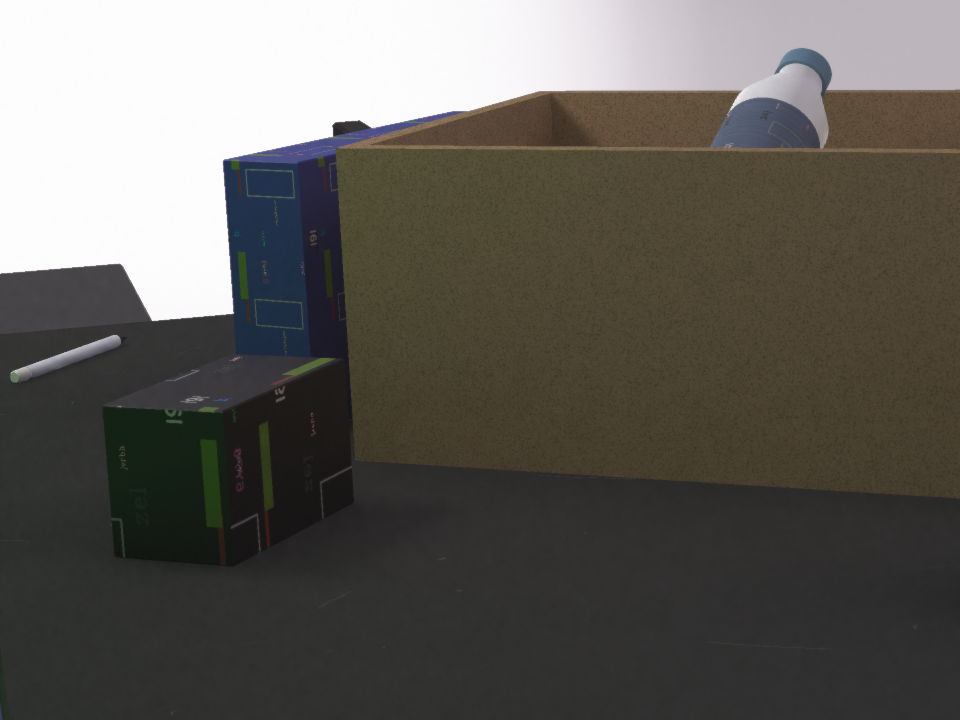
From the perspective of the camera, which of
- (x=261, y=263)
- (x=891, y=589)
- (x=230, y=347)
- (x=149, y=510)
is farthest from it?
(x=230, y=347)

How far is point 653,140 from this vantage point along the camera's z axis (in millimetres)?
1669

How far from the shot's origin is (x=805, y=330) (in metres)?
1.386

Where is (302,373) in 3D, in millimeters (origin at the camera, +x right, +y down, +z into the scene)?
(-87, 7, 1376)

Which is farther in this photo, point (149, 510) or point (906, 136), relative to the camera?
point (906, 136)

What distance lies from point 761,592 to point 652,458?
0.713ft

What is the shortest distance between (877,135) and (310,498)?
1.422ft

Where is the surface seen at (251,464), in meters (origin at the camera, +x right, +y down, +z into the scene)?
(-0.108, 0.050, 1.326)

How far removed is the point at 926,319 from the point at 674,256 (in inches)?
5.25

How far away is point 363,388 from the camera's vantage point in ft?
4.932

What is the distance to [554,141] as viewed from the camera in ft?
5.570

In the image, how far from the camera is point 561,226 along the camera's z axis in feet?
4.700

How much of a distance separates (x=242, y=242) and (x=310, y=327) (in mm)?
64

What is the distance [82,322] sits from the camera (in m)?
3.229

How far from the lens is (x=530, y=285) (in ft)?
4.747

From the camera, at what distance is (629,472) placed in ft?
4.737

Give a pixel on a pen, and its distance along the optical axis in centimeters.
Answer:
(66, 359), 181.2 centimeters

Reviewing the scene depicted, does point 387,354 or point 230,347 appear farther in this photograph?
point 230,347
